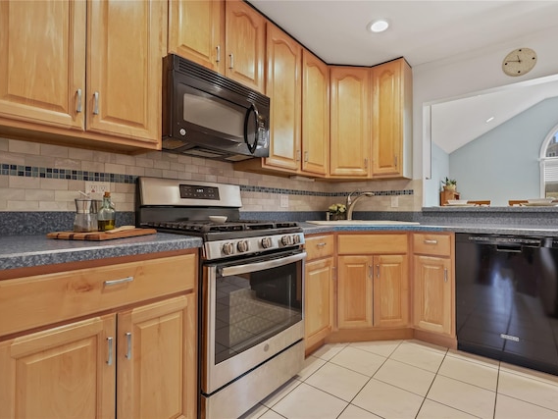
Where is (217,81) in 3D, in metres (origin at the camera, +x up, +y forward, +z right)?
(0.73, 1.75, -0.35)

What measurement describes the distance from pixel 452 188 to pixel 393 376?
309 cm

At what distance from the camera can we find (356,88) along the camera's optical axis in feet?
9.16

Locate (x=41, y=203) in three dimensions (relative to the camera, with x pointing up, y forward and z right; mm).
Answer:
(27, 1393, -1083)

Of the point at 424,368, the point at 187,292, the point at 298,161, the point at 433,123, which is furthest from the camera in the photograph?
the point at 433,123

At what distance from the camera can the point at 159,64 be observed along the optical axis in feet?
5.09

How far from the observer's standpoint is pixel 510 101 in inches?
207

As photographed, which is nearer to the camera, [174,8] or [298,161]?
[174,8]

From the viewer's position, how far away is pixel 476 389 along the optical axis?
1714mm

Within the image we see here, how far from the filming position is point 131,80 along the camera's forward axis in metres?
1.45

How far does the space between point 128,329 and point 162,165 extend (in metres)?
1.04

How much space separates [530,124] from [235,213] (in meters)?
6.80

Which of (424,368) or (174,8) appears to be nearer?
(174,8)

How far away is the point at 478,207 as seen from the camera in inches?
102

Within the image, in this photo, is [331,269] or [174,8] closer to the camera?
[174,8]

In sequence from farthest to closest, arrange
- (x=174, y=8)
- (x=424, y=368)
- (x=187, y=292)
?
(x=424, y=368) → (x=174, y=8) → (x=187, y=292)

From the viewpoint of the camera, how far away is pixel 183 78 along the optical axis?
158cm

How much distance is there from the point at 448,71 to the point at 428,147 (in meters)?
0.67

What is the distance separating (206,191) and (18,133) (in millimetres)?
985

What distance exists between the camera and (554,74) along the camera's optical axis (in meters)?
2.27

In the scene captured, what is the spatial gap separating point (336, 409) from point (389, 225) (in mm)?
1319

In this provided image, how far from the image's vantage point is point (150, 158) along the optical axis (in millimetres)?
1798

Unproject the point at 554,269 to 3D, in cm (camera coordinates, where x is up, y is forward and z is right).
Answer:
(-36, 183, 164)
